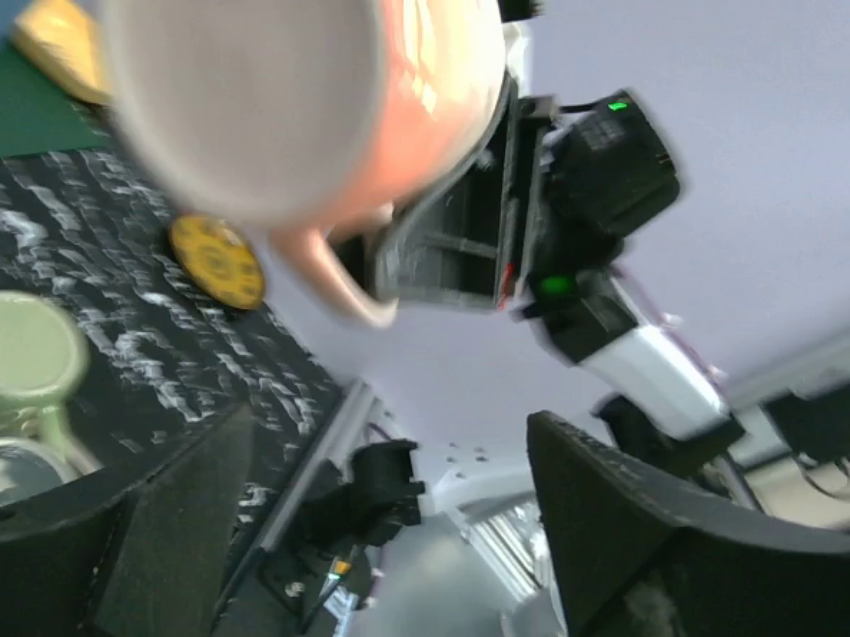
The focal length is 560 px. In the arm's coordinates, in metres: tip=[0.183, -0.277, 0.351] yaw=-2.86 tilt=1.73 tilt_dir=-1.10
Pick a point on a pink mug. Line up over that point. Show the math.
Pink mug: at (288, 118)
Spot straight below the gripper: below the image
Offset right in the image ≈ -0.069 m
Offset up in the image ≈ 0.012 m
Image right, in the arm's axes = (cos(yaw), sin(yaw)) = (cos(-2.86), sin(-2.86)) = (-0.961, -0.278)
Image up, in the arm's axes = (-sin(yaw), cos(yaw)) = (0.278, -0.961)
Move = offset right · image right + offset up · image up = -0.069 · (-0.961, -0.278) + 0.012 · (0.278, -0.961) = (0.070, 0.008) m
Goal = tip + move = (0.183, -0.277) + (0.070, 0.008) = (0.253, -0.269) m
Length of the move = √(0.070² + 0.008²) = 0.070 m
Lined up before the move (within 0.02 m)? 0.070 ≥ 0.02, so no
